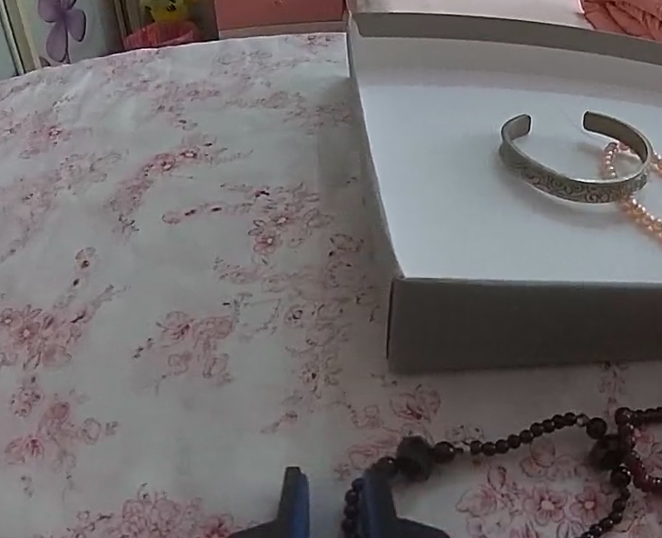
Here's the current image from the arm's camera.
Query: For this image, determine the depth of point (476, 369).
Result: 5.7 in.
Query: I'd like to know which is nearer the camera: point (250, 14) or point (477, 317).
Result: Point (477, 317).
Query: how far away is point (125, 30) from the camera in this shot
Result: 77.6 in.
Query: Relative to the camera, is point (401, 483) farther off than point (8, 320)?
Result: No.
